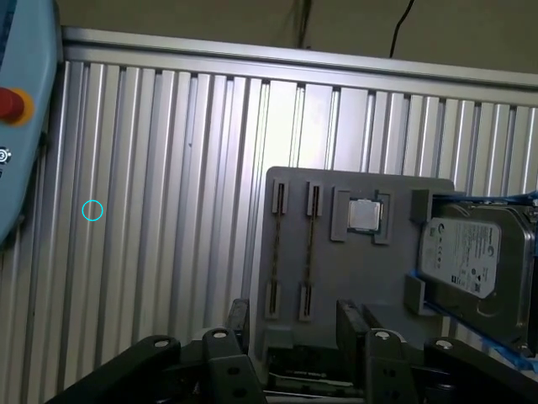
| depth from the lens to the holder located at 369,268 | 36.2cm |
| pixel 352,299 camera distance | 36.2cm |
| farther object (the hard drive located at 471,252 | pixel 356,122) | pixel 356,122 |
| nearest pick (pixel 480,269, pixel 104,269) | pixel 480,269 |
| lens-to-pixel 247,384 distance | 8.0cm |
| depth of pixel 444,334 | 37.0cm |
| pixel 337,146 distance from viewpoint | 36.5cm |
